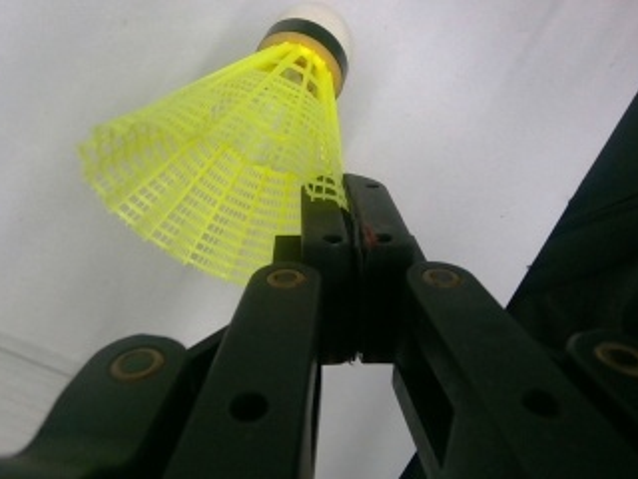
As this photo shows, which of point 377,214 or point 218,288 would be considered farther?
point 218,288

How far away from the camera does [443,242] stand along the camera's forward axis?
0.197 metres

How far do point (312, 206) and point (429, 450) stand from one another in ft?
0.185

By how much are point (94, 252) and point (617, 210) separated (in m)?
0.303

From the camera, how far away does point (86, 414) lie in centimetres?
5.0

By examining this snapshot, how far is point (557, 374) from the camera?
5.6 centimetres

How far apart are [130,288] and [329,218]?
0.106 m

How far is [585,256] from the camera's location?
0.281 metres

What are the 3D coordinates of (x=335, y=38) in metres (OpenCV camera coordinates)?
(0.005, -0.055, 0.119)

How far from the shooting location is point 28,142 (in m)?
0.149

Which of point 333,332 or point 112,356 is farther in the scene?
point 333,332

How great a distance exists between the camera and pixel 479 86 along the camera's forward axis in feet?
0.611

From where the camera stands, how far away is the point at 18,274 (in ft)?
0.514

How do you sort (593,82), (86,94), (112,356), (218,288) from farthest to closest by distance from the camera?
(593,82) → (218,288) → (86,94) → (112,356)

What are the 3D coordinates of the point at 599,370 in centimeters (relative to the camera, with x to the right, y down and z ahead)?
(3.8, 1.8, 5.8)

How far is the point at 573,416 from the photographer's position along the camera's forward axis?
4.9cm

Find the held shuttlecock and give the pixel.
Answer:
(222, 170)

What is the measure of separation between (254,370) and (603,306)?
0.929 feet
